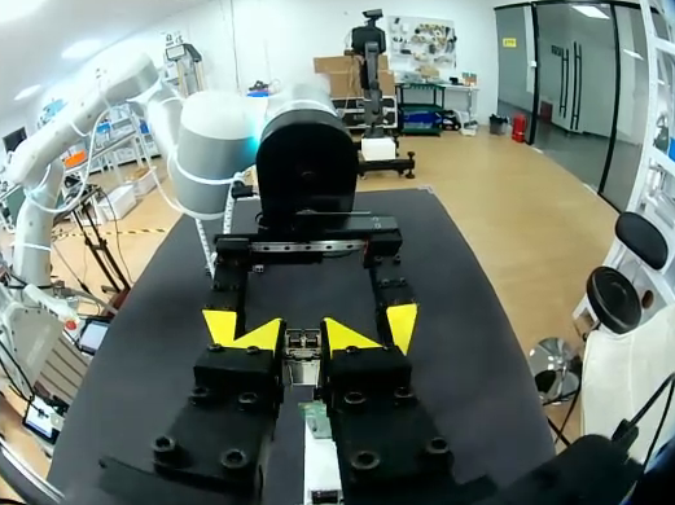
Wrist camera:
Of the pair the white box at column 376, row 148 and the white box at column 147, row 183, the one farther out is the white box at column 147, row 183.
